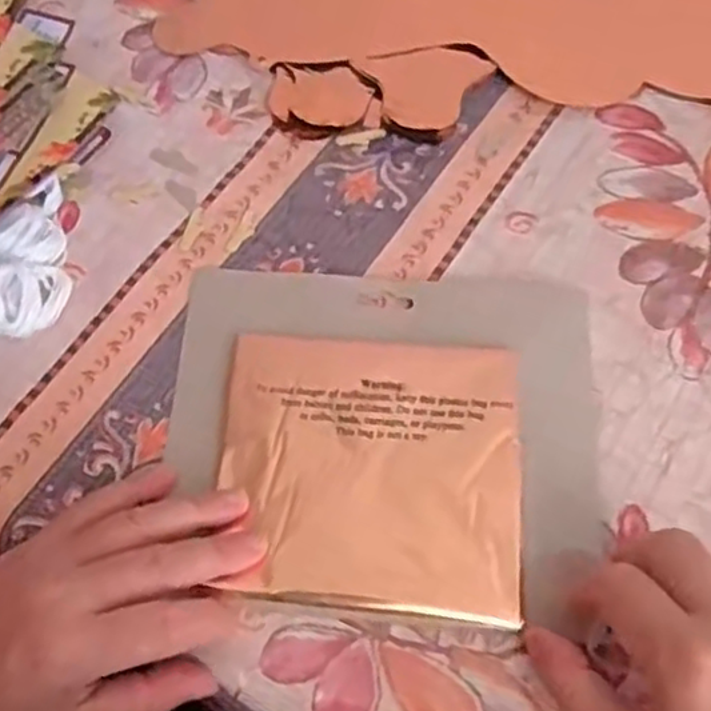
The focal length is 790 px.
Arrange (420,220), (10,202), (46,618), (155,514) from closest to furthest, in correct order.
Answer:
(46,618) → (155,514) → (10,202) → (420,220)

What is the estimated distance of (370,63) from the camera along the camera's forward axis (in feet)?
1.511

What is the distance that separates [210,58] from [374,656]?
0.342m

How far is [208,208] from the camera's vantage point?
41.5 cm

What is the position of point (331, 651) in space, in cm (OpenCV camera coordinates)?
(-1.0, 12.2, 32.3)

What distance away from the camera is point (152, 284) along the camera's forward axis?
0.391 meters

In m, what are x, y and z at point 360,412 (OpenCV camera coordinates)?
(0.002, 0.026, 0.363)

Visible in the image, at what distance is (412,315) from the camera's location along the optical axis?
393mm

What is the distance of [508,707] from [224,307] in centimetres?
21.7

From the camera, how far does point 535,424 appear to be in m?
0.371

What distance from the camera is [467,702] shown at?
1.046 ft

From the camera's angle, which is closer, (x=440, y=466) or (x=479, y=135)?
(x=440, y=466)

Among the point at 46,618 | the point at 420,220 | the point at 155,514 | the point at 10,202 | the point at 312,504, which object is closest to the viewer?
the point at 46,618

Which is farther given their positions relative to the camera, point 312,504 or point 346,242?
point 346,242

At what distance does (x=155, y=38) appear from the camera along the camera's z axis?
1.522 feet

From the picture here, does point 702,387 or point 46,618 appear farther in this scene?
point 702,387

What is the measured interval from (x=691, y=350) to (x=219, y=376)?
0.227 m

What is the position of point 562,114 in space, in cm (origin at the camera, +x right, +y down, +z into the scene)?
(11.5, -13.5, 46.0)

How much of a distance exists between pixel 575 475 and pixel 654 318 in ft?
0.315

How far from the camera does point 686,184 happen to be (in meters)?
0.444

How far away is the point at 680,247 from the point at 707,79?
0.116m

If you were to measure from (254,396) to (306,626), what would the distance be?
4.09 inches

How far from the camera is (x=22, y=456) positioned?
0.346 metres
